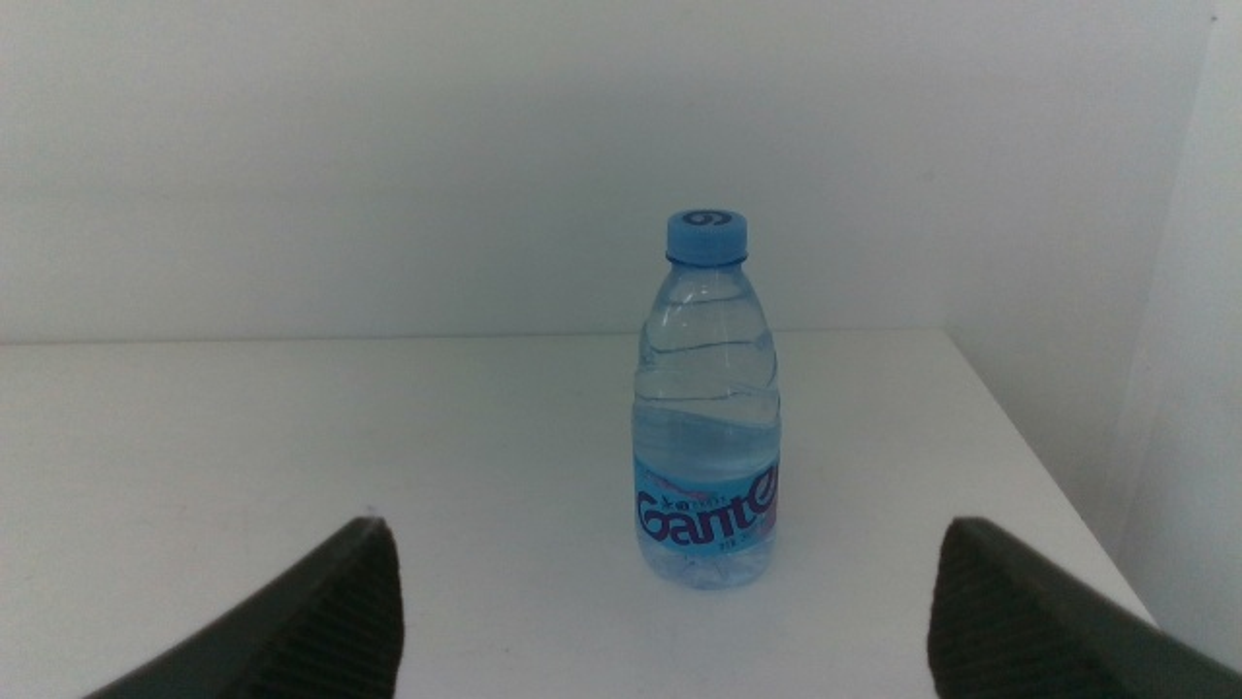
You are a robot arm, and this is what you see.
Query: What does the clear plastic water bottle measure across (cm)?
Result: The clear plastic water bottle: about 6.1 centimetres.
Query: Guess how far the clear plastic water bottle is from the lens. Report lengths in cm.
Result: 35.6 centimetres or so.
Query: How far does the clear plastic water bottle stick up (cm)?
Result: It stands 16.3 centimetres high.
